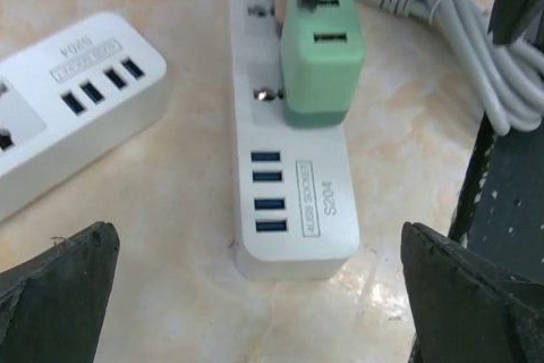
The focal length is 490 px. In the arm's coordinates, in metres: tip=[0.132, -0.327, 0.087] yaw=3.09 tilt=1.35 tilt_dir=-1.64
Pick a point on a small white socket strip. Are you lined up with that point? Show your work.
Small white socket strip: pixel (297, 224)
Spot straight below the gripper: (243, 295)
Error right in the picture ≈ 0.020 m
Error up in the picture ≈ 0.021 m
Picture right, in the arm's axes = (cos(yaw), sin(yaw)) = (cos(3.09), sin(3.09)) = (-0.999, 0.052)
Picture up, in the arm's axes = (-sin(yaw), cos(yaw)) = (-0.052, -0.999)
Move = error right × picture right + error up × picture up = 0.020 × (-0.999, 0.052) + 0.021 × (-0.052, -0.999) = (-0.021, -0.020) m
Goal = tip + move = (0.132, -0.327) + (-0.021, -0.020) = (0.111, -0.347) m
Length of the move = √((-0.021)² + (-0.020)²) = 0.029 m
Lined up (within 0.02 m)? 0.029 ≥ 0.02, so no
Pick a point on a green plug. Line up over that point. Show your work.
Green plug: pixel (321, 41)
Spot straight below the gripper: (243, 295)
Error right in the picture ≈ 0.024 m
Error up in the picture ≈ 0.077 m
Picture right, in the arm's axes = (cos(yaw), sin(yaw)) = (cos(3.09), sin(3.09)) = (-0.999, 0.052)
Picture up, in the arm's axes = (-sin(yaw), cos(yaw)) = (-0.052, -0.999)
Move = error right × picture right + error up × picture up = 0.024 × (-0.999, 0.052) + 0.077 × (-0.052, -0.999) = (-0.028, -0.076) m
Goal = tip + move = (0.132, -0.327) + (-0.028, -0.076) = (0.104, -0.403) m
Length of the move = √((-0.028)² + (-0.076)²) = 0.081 m
Lined up before the move (within 0.02 m)? 0.081 ≥ 0.02, so no
